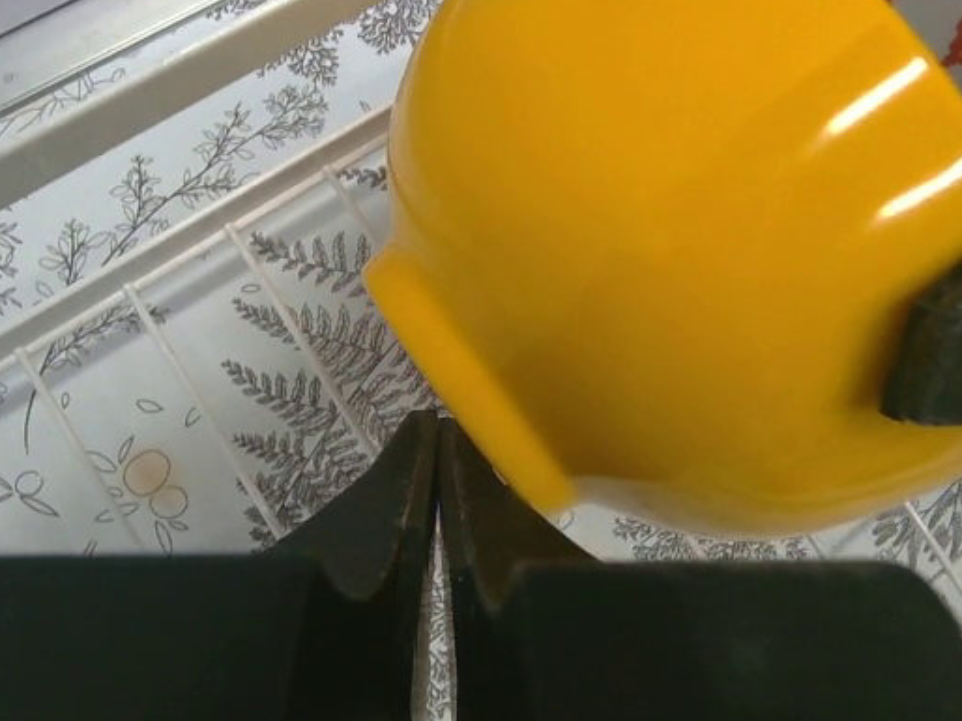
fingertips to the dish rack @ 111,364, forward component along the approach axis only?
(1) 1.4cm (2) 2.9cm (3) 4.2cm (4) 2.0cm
(3)
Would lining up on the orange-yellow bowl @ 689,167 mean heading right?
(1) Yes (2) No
(1)
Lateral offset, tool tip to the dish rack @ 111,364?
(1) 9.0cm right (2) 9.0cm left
(2)
